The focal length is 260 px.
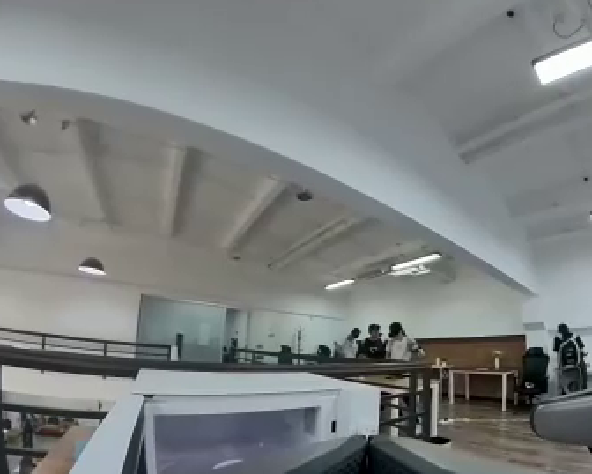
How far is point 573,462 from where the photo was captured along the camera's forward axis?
3.143ft

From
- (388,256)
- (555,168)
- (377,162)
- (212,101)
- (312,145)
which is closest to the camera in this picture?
(212,101)

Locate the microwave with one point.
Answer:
(245,427)

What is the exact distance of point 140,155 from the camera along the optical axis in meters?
3.72

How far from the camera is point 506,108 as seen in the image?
2.19 m

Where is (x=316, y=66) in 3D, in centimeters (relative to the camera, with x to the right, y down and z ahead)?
(9.7, -131.8, 200.3)

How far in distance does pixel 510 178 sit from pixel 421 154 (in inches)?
65.96

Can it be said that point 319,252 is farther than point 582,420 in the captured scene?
Yes

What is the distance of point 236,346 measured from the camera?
5044 mm

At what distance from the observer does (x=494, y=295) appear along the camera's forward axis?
12.941 ft

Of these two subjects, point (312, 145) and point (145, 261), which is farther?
point (145, 261)

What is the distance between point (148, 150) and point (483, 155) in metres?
4.15

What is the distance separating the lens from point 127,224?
5167 millimetres

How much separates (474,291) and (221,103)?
196.20 inches

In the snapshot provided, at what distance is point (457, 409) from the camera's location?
311.5 cm

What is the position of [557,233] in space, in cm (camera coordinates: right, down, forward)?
(433.0, -35.7, 323.1)

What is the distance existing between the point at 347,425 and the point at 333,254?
16.915 feet

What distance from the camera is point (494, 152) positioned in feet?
8.10
